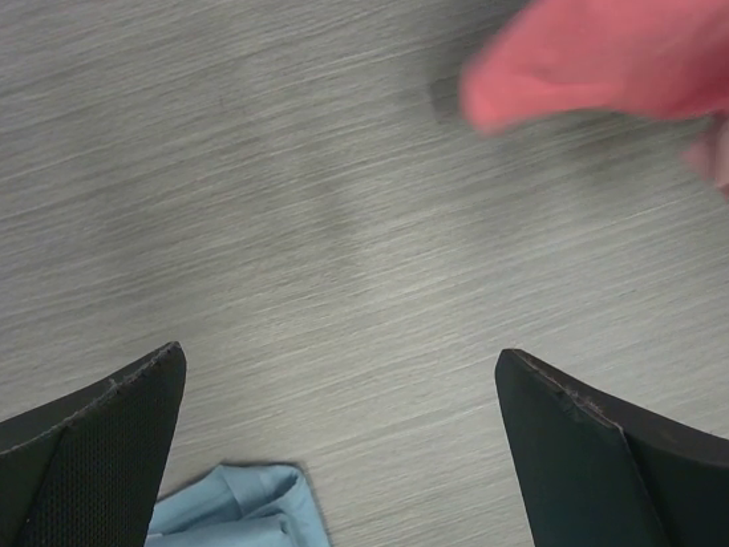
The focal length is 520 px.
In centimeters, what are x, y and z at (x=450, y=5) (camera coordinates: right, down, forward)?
(5.9, -18.3, 36.2)

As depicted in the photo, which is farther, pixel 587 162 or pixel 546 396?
pixel 587 162

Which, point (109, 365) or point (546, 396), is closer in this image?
point (546, 396)

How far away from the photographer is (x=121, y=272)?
36.6 centimetres

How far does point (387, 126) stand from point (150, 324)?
219mm

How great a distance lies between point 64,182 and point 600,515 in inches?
14.91

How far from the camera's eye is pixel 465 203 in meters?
0.38

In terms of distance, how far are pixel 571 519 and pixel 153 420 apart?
9.4 cm

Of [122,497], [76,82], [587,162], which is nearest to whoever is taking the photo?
[122,497]

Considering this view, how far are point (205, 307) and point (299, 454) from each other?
13.2 cm

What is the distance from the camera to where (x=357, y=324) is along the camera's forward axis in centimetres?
38.2

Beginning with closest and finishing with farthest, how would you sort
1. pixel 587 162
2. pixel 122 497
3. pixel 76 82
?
pixel 122 497
pixel 76 82
pixel 587 162

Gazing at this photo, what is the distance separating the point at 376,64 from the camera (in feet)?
1.19

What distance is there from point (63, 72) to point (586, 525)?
1.297ft

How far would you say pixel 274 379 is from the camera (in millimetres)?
382

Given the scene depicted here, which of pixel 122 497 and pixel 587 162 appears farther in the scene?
pixel 587 162

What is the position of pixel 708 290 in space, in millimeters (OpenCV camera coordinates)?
(263, 13, 398)

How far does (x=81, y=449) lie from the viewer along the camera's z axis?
0.09 metres

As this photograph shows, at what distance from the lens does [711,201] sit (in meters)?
0.39

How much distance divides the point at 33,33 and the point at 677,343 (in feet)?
1.68

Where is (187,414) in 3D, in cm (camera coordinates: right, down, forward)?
(-13.1, 10.5, 38.0)

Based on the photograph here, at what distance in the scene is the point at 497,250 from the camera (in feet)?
1.26

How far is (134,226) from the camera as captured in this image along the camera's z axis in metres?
0.36
